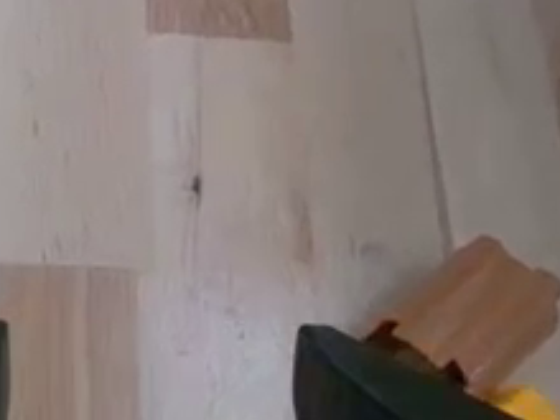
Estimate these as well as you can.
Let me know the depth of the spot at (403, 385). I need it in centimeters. 9.0 centimeters
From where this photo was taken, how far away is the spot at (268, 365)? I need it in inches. 9.0 inches
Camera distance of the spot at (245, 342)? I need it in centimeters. 22.9 centimeters
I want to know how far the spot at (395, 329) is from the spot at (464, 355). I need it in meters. 0.017 meters
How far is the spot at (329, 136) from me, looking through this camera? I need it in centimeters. 26.0 centimeters
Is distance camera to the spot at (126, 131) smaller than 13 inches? yes
